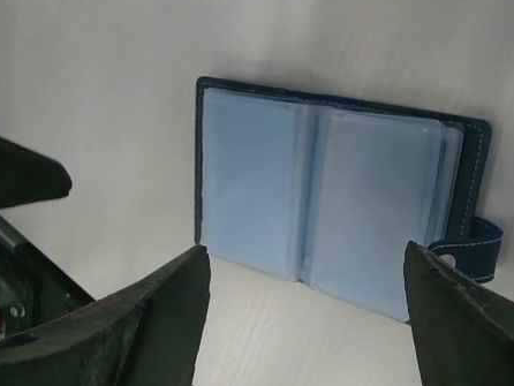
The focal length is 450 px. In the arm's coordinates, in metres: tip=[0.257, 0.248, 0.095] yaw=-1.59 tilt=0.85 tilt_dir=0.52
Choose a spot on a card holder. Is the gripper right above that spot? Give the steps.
Card holder: pixel (317, 186)
Where the gripper would land: (387, 214)
Gap right in the picture ≈ -0.037 m
Gap up in the picture ≈ 0.010 m
Picture right, in the arm's axes = (cos(yaw), sin(yaw)) = (cos(-1.59), sin(-1.59)) = (-0.019, -1.000)
Picture up, in the arm's axes = (-sin(yaw), cos(yaw)) = (1.000, -0.019)
Move = gap right · picture right + gap up · picture up = -0.037 · (-0.019, -1.000) + 0.010 · (1.000, -0.019) = (0.011, 0.037) m
New position = tip + move = (0.257, 0.248) + (0.011, 0.037) = (0.268, 0.285) m
Distance to move = √(0.011² + 0.037²) = 0.039 m
Lined up (within 0.02 m)? 0.039 ≥ 0.02, so no
